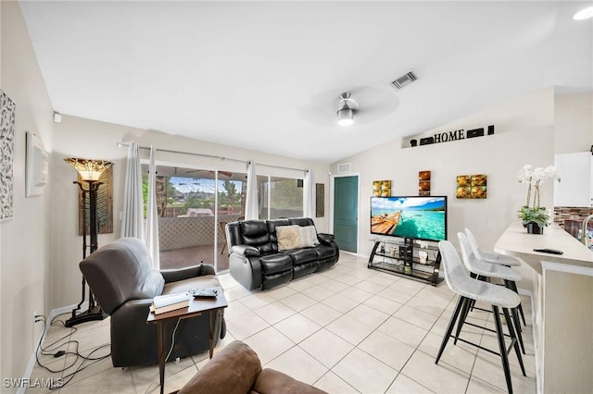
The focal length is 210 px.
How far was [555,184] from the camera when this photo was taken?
302cm

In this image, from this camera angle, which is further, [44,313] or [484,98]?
[484,98]

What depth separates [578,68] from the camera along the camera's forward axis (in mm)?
2586

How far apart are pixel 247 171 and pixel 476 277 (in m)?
3.93

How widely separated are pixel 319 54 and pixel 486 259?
2.93 metres

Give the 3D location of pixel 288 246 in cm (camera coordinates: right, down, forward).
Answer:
(-15, 93, 399)

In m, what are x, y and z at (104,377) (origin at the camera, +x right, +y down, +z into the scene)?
(-1.53, 1.44, 1.69)

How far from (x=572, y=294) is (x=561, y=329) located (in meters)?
0.22

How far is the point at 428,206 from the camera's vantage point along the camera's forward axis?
3785 millimetres

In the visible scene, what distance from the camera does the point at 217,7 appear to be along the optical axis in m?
1.51

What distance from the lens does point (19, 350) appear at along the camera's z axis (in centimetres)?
151

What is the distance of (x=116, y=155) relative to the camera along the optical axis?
2.93 m

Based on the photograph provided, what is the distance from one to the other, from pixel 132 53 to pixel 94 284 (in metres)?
1.90

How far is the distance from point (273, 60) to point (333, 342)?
286 centimetres

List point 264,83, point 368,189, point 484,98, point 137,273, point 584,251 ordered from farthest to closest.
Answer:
point 368,189, point 484,98, point 264,83, point 137,273, point 584,251

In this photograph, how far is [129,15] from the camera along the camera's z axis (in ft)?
4.93

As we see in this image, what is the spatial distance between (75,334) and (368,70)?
4.20 metres

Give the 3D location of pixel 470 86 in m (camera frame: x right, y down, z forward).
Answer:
(2.37, -1.51, 2.88)

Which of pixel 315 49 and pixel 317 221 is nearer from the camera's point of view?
pixel 315 49

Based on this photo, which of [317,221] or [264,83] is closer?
[264,83]

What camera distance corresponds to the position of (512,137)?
11.0ft

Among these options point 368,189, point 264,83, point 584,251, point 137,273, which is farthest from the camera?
point 368,189

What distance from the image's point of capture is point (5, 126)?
1.22 meters
